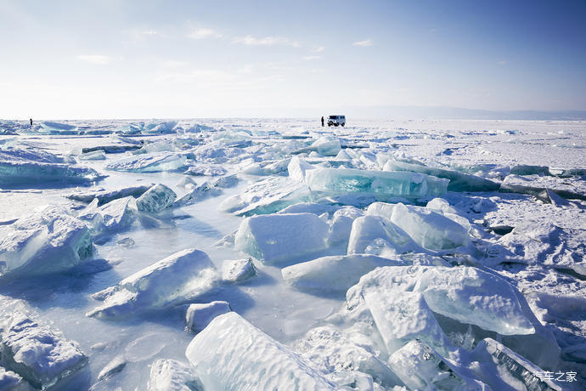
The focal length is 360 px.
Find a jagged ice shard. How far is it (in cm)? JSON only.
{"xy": [159, 285], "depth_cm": 294.9}
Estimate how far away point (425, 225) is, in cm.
393.9
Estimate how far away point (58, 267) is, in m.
3.476
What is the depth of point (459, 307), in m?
2.608
